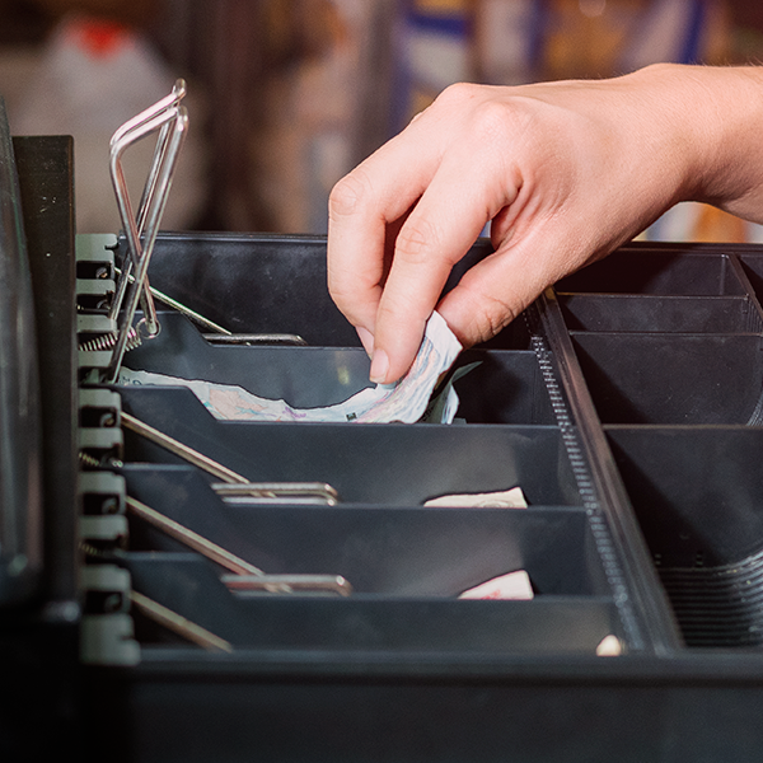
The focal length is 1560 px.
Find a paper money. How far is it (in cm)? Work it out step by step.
Location: (350, 410)
Edge pixels: (118, 382), (472, 366)
Apparent span = sqrt((472 - 118)^2 + (382 - 366)^2) = 354 px
Real span ≈ 13.4 cm
Distance = focal length * real span / apparent span = 1560 * 13.4 / 354 = 59.1 cm
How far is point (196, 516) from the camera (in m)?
0.51
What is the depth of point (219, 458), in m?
0.55
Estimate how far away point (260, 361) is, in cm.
60.9
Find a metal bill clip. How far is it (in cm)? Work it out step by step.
Location: (145, 216)
Edge pixels: (117, 377), (178, 82)
Apparent span = sqrt((178 - 117)^2 + (377 - 82)^2) = 301 px
Real span ≈ 11.1 cm
Distance = focal length * real span / apparent span = 1560 * 11.1 / 301 = 57.5 cm
